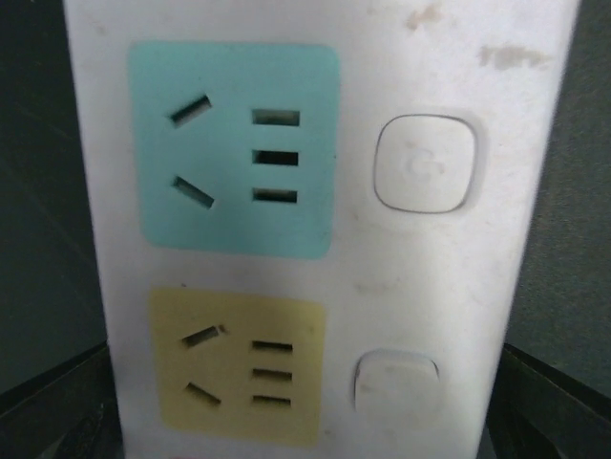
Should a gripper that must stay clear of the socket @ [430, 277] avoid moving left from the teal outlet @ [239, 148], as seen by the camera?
no

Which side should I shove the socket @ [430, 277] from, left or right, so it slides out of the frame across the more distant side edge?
right

